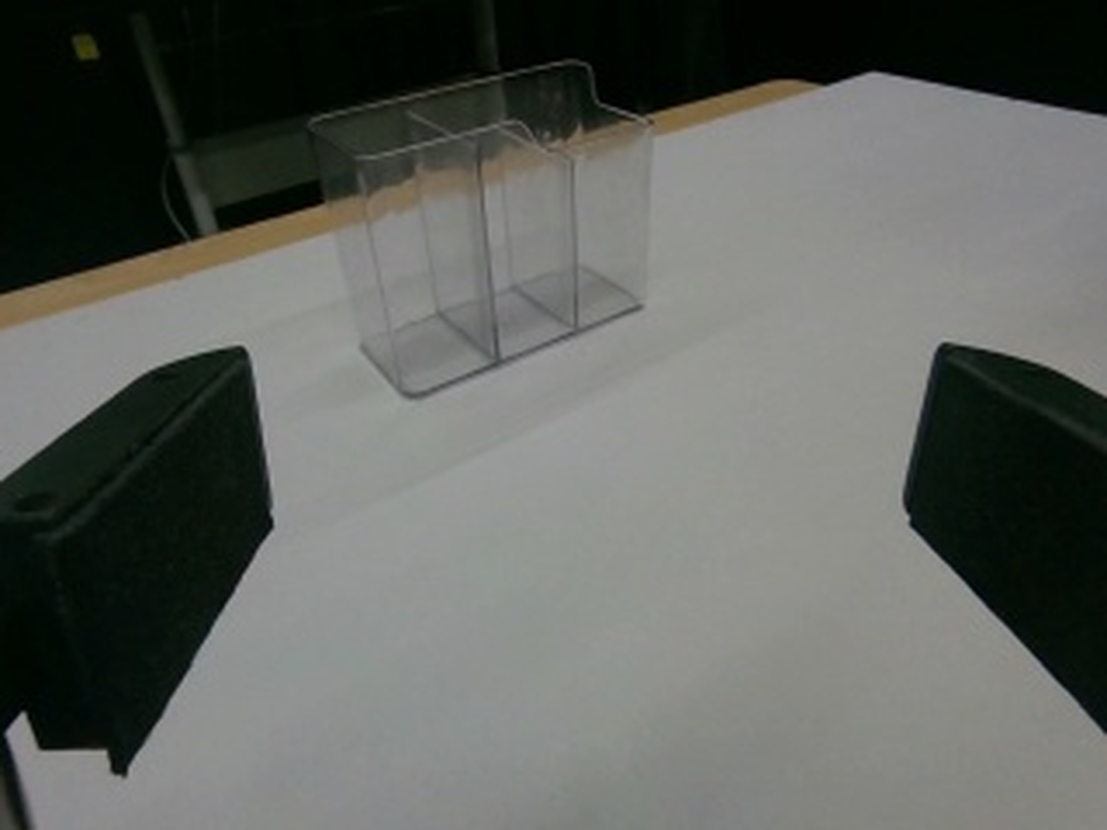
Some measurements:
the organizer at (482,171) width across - 134 millimetres
